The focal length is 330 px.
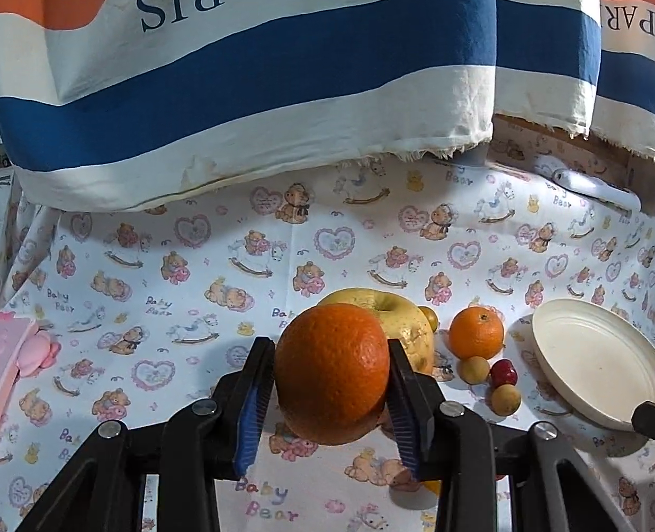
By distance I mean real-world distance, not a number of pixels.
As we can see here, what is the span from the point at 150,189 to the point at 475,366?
0.28 meters

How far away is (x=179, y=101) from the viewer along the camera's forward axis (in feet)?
0.62

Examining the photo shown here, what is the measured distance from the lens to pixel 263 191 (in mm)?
272

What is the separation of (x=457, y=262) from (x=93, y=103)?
36.0 centimetres

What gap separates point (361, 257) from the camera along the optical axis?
0.30m

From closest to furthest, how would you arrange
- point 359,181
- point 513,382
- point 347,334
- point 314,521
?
point 347,334, point 314,521, point 513,382, point 359,181

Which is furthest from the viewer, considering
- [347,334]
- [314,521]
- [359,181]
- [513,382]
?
[359,181]

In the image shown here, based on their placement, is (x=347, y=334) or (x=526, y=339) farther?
(x=526, y=339)

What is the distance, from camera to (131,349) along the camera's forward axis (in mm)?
233

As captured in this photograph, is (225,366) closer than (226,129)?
No

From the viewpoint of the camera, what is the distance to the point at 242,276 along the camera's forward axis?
0.30m

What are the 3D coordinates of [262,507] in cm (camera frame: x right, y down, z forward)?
(-3.5, 13.3, 14.0)

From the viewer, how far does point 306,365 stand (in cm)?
9.0

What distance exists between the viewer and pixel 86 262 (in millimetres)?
269

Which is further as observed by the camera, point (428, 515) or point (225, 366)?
point (225, 366)

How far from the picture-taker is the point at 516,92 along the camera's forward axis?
0.684 ft

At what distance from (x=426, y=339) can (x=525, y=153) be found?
329 millimetres

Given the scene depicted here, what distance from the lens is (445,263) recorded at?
12.25 inches

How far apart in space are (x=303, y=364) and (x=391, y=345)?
0.03 m

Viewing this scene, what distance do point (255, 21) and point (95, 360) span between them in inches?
11.44

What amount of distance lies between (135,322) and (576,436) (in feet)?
1.30

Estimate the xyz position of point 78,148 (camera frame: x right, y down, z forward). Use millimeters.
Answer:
(-189, -89, 181)

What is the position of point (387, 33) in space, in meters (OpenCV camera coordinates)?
(0.038, -0.144, 0.161)
